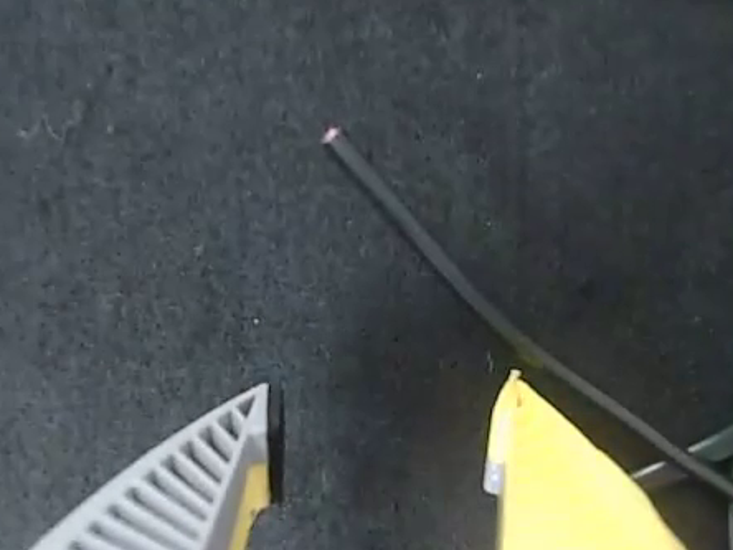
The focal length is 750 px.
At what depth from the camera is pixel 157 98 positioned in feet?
0.480

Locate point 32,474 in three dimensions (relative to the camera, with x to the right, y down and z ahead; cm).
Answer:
(-6.7, 4.0, 14.6)

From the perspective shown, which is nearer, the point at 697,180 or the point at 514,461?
the point at 514,461

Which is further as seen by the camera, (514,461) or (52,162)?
(52,162)

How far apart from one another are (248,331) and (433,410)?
0.039m

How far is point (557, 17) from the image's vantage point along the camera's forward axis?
0.481 ft

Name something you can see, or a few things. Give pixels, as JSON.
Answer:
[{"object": "cut-ended black wire", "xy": [438, 256]}]

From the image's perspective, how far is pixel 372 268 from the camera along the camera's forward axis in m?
0.146

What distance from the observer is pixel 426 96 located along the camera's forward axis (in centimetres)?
14.6

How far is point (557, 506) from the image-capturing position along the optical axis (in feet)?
0.318

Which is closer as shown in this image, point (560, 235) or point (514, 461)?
point (514, 461)

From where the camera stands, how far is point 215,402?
5.76 inches

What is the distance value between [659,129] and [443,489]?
8.0 cm

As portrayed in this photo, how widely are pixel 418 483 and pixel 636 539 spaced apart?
5.9cm

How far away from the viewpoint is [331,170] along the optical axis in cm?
14.6

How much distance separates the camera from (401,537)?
14.6cm

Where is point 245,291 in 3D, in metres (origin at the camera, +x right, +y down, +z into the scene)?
(-0.024, 0.003, 0.146)

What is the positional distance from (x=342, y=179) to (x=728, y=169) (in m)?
0.072
